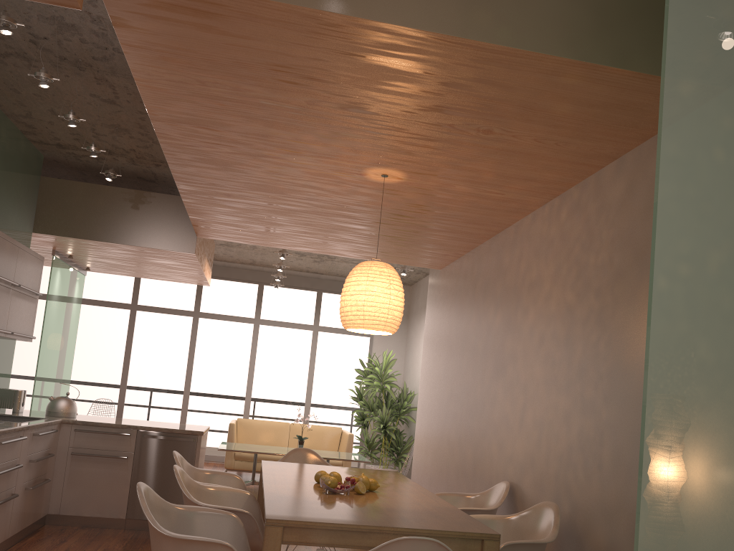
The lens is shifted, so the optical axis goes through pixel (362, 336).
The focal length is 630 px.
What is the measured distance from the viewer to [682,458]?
1370 millimetres

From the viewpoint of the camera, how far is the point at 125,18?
2.60 m

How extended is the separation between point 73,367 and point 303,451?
649 cm

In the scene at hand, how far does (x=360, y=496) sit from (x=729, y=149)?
2507 millimetres

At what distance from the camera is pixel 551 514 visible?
11.5 ft

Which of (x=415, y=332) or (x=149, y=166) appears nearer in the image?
(x=149, y=166)

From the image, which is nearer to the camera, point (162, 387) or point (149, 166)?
point (149, 166)

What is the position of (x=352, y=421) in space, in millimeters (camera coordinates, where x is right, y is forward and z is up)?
(-177, 11018, -1470)

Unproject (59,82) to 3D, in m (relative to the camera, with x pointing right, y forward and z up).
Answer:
(-2.21, 4.62, 1.85)

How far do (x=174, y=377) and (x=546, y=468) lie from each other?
26.0 feet

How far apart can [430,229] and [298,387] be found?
240 inches

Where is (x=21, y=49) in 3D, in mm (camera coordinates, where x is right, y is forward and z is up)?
(-2251, 4185, 1898)

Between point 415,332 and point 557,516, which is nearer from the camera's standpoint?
point 557,516

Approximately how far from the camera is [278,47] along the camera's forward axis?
107 inches

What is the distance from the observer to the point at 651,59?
2.63 metres

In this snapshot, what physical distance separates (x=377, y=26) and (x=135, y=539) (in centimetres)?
441

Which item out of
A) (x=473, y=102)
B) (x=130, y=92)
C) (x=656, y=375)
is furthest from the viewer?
(x=130, y=92)

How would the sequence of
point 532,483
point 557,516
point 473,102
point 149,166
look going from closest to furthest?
point 473,102 → point 557,516 → point 532,483 → point 149,166

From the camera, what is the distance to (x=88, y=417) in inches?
232

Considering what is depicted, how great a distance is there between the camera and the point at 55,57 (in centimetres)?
425

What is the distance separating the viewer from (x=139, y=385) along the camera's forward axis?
10.5 m

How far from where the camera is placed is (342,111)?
3.26 m

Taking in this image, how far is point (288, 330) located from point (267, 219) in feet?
18.1
